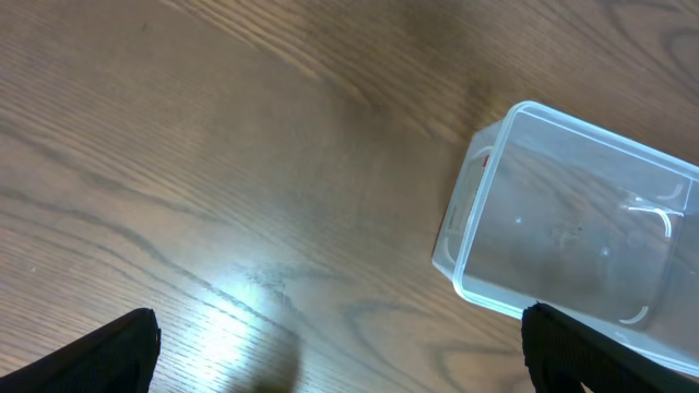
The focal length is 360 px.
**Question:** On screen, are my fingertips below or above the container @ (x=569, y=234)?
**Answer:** below

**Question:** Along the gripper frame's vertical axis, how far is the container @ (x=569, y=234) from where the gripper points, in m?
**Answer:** 0.152 down

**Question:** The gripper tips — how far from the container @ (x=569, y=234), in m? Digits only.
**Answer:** 0.418

